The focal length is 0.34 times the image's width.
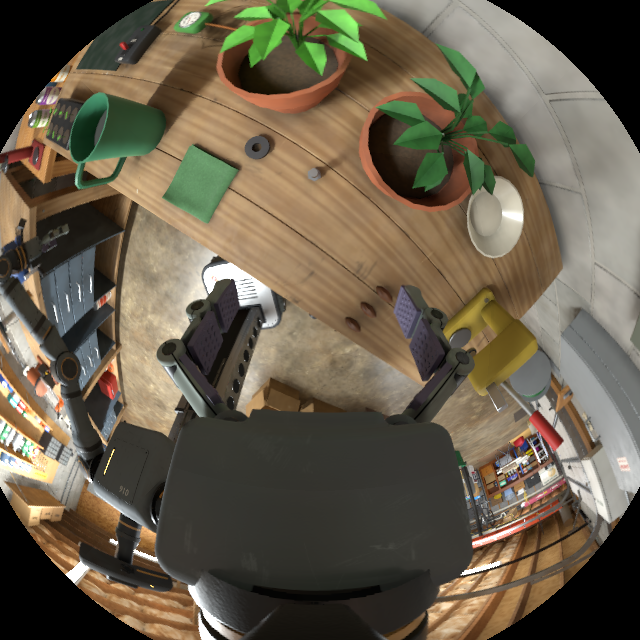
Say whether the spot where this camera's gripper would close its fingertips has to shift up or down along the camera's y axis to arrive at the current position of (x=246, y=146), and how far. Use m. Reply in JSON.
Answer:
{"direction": "up", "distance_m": 0.251}

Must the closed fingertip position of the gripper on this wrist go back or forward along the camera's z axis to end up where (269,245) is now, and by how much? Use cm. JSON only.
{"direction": "forward", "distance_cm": 21.6}

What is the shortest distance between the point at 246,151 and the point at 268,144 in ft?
0.119

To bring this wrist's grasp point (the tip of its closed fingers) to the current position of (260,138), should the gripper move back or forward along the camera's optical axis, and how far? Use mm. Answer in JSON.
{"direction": "forward", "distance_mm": 102}

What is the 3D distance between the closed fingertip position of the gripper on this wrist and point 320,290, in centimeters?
27.0

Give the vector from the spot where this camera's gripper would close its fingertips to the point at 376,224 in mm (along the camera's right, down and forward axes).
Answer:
(96, -144, 194)

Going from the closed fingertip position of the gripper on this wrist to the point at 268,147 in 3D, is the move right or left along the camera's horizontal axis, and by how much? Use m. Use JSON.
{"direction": "left", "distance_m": 0.077}

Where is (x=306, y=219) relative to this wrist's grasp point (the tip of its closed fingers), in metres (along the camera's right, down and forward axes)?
(-0.021, -0.148, 0.191)

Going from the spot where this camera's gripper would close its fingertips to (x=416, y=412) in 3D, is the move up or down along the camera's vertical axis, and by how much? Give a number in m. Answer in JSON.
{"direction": "down", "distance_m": 0.052}

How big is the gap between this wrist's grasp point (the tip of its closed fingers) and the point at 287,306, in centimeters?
135.6

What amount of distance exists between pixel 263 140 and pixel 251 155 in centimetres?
3.1

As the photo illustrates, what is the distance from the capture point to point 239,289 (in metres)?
1.121

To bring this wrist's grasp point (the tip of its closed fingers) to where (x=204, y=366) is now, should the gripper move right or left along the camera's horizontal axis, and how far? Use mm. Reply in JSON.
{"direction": "left", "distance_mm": 55}

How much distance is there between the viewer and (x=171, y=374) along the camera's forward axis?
0.265ft

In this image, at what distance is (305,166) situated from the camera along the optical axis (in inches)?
10.99

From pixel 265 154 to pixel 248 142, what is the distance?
37 mm

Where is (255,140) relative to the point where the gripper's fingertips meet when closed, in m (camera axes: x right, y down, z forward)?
(-0.097, -0.258, 0.104)

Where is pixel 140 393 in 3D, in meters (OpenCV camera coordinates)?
(-2.606, 1.067, 2.271)

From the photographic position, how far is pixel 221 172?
270 mm

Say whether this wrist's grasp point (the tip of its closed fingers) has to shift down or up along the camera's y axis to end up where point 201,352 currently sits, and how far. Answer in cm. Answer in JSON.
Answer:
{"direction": "down", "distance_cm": 3.2}
